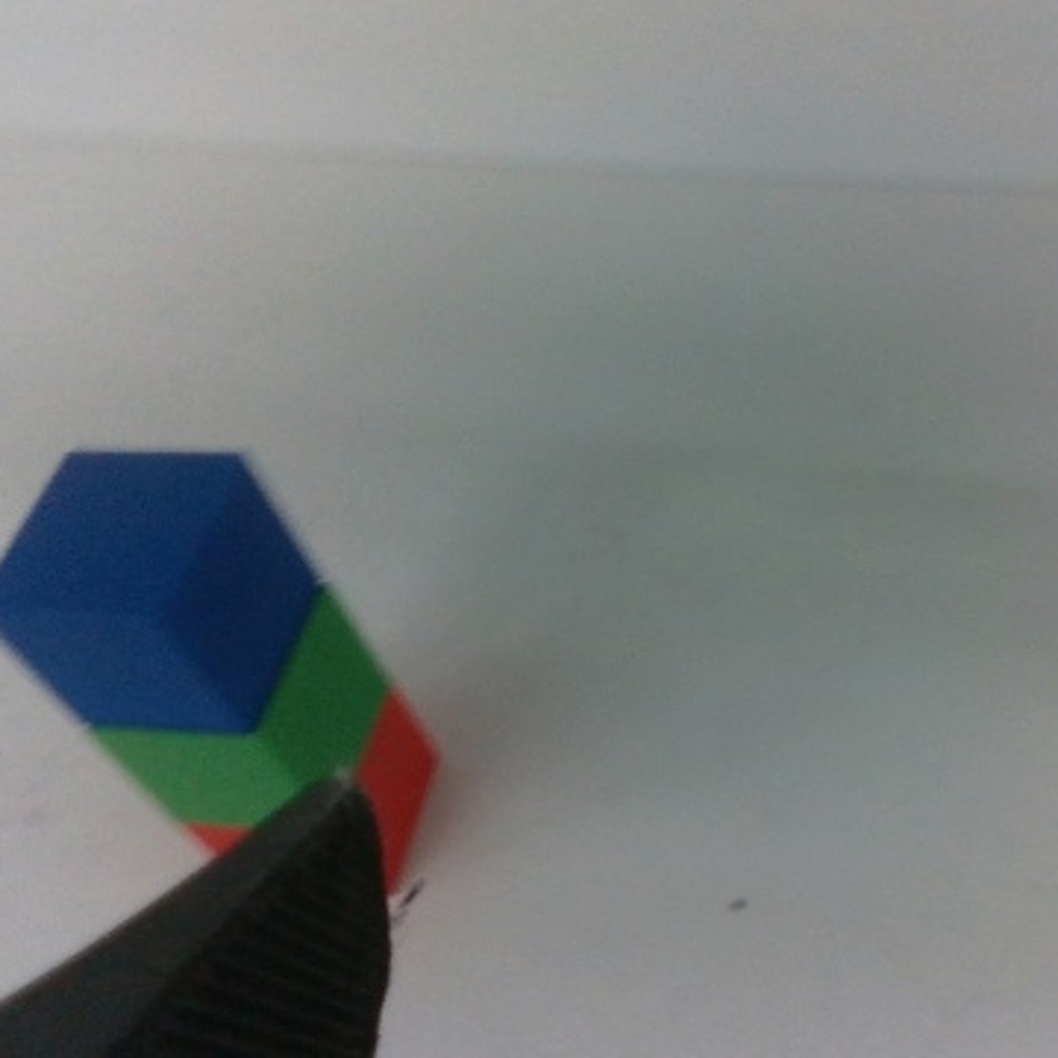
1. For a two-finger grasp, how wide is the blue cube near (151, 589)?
About 6.8 cm
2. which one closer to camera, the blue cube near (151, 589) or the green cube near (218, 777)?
The blue cube
